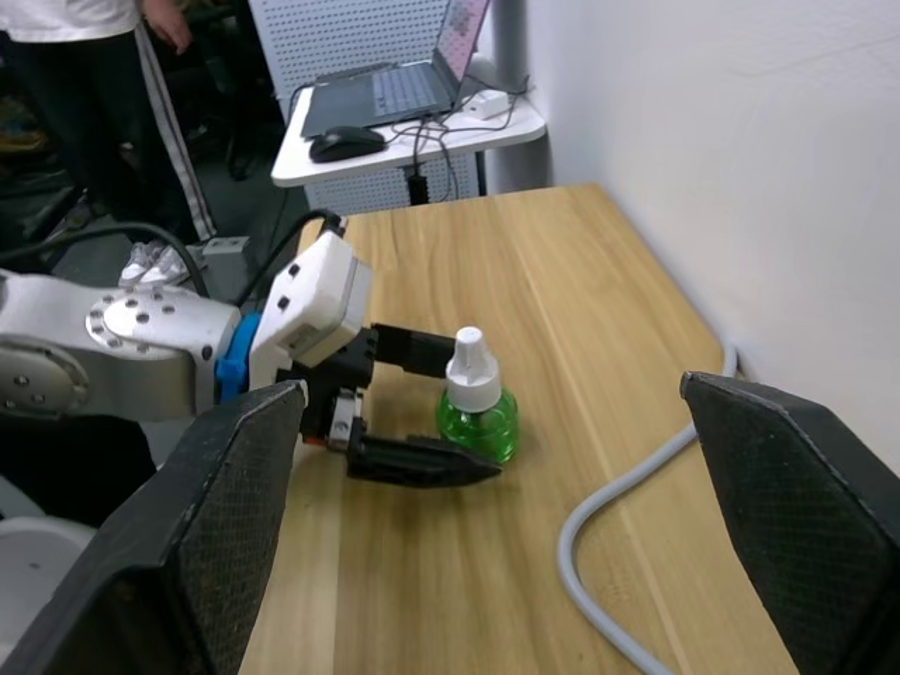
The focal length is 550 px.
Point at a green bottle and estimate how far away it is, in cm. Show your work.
Pixel: (476, 411)
Endpoints: (443, 394), (511, 394)
Apparent size = 511 - 443 = 68 px
True size ≈ 3.8 cm
Depth = focal length · true size / apparent size = 550 · 3.8 / 68 = 30.7 cm
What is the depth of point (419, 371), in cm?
32.4
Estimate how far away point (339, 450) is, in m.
0.254
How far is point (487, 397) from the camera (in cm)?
27.8
